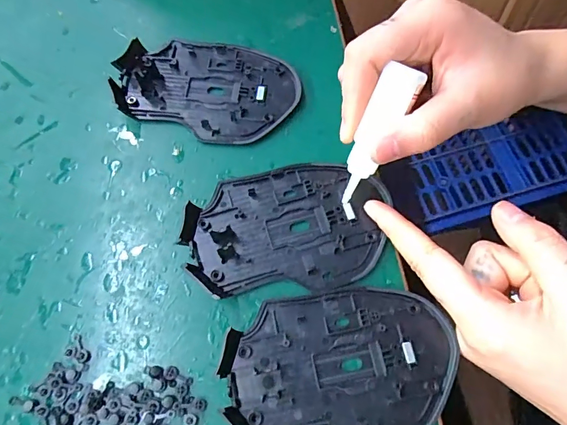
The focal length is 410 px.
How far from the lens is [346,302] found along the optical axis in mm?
216

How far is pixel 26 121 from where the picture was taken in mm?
260

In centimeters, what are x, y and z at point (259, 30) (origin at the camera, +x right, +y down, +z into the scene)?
(-1.7, -12.8, 28.7)

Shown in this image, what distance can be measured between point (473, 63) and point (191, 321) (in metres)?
0.194

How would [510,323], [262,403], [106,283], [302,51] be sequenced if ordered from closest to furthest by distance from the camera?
[510,323]
[262,403]
[106,283]
[302,51]

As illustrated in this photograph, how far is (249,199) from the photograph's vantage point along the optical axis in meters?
0.238

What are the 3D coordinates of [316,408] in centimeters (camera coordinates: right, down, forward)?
(1.6, 9.6, 19.9)

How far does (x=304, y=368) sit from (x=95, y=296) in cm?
11.7

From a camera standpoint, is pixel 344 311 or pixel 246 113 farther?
pixel 246 113

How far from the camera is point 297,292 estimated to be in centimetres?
21.8

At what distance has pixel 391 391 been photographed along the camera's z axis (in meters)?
0.199

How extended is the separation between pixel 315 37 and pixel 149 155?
0.142 metres

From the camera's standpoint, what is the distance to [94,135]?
0.844 feet

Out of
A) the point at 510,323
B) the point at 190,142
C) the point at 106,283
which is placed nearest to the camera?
the point at 510,323

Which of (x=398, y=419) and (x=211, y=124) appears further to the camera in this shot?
(x=211, y=124)

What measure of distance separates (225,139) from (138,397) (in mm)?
150

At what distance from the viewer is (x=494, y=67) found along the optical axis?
20.1 centimetres

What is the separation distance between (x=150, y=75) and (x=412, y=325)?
22.1 cm

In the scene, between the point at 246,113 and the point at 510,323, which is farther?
the point at 246,113

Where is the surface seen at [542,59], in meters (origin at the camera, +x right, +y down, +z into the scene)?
(0.136, -0.080, 0.213)

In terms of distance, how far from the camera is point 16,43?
0.284 m

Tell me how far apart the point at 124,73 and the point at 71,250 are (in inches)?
4.69

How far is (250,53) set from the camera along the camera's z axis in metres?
0.275
